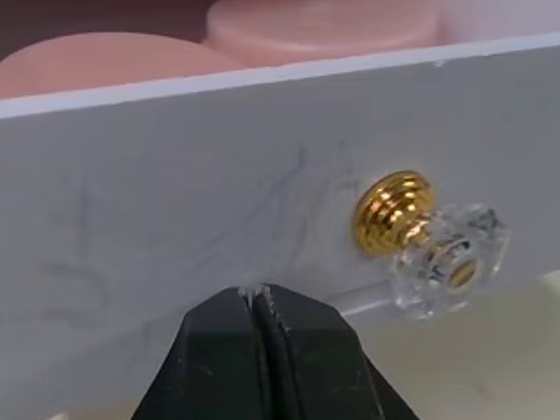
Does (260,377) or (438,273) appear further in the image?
(438,273)

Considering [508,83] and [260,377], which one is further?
[508,83]

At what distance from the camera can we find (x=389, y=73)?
94 millimetres

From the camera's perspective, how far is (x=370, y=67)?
0.09 meters

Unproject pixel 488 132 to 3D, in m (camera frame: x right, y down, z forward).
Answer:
(0.030, -0.011, 0.109)

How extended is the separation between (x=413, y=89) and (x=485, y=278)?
29 mm

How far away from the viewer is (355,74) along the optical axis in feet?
0.30

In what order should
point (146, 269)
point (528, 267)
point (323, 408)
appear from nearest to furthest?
point (323, 408), point (146, 269), point (528, 267)

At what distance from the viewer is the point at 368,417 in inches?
2.67

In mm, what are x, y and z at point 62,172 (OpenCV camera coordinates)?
(-24, -4, 77)

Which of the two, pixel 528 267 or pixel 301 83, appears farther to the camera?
pixel 528 267

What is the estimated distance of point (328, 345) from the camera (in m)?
0.08

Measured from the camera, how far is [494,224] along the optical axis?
0.10 meters

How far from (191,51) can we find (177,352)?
3.09 inches

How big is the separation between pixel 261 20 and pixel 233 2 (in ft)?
0.05

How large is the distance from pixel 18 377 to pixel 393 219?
0.06m

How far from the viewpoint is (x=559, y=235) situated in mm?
132

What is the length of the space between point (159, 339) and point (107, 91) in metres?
0.04

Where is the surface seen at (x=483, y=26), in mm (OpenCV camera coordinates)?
(45, -41, 166)

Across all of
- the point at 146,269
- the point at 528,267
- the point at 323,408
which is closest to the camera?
the point at 323,408

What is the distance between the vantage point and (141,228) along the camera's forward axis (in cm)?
8.6

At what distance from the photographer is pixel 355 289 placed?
0.11 metres
